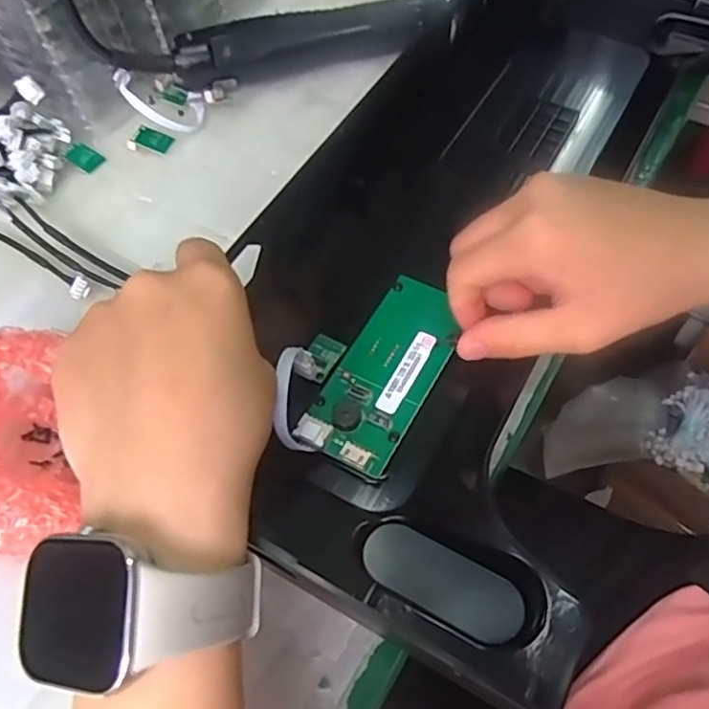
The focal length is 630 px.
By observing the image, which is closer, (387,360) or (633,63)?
(387,360)

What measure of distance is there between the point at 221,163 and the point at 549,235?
9.62 inches

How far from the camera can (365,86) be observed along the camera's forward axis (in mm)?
449

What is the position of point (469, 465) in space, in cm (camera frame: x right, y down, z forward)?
(5.3, 5.2, 29.0)

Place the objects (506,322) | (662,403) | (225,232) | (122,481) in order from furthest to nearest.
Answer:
(662,403) → (225,232) → (506,322) → (122,481)

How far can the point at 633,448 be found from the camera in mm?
889

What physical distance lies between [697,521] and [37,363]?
0.929 meters

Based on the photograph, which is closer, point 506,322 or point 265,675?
point 265,675

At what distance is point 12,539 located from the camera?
24.9 cm

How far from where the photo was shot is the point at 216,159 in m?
0.420

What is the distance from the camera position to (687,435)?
86.5cm

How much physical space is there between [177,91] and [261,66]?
2.53 inches

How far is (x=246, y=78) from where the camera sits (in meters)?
0.442

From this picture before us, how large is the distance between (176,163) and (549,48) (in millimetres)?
286

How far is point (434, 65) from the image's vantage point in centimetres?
42.7

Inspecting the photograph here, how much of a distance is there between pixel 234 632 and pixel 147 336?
10.0 cm

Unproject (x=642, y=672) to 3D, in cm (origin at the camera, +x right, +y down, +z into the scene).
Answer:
(17.0, 18.7, 36.6)

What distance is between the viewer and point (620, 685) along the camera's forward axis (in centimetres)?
36.5

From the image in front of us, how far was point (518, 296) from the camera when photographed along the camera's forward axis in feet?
1.001

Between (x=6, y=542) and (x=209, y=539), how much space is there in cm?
11.8

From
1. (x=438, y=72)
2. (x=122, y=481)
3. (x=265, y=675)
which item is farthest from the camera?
(x=438, y=72)

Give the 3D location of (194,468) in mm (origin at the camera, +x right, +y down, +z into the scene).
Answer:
(-49, 35, 192)

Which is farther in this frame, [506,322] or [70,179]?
[70,179]
